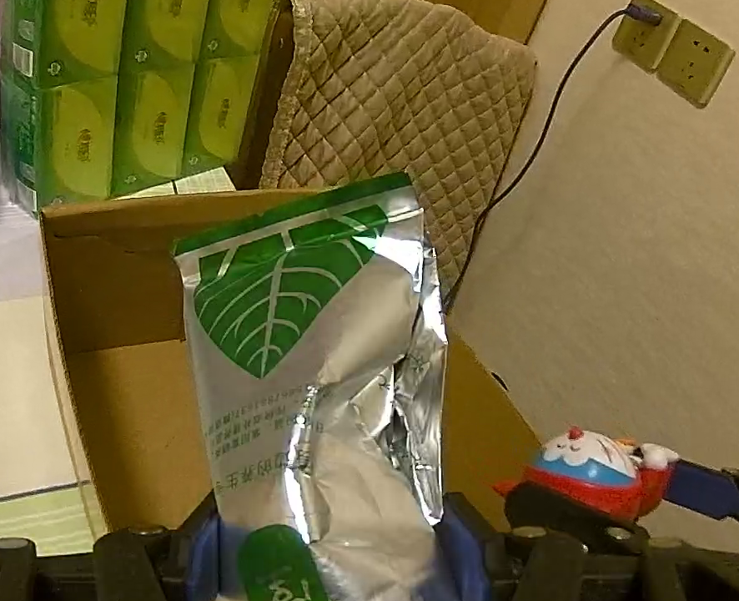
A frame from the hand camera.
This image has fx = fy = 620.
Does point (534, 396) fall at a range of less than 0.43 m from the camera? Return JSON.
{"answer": false}
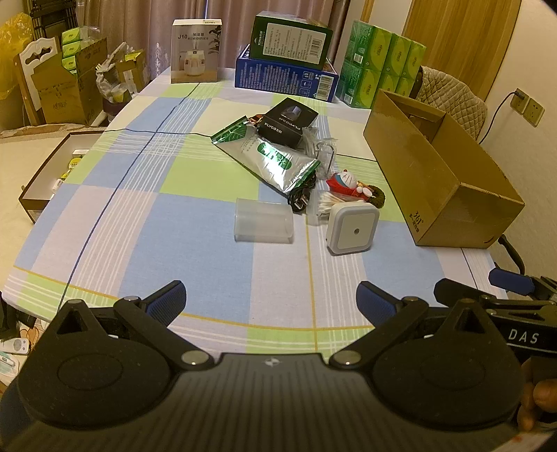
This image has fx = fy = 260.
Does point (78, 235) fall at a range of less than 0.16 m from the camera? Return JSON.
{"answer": false}
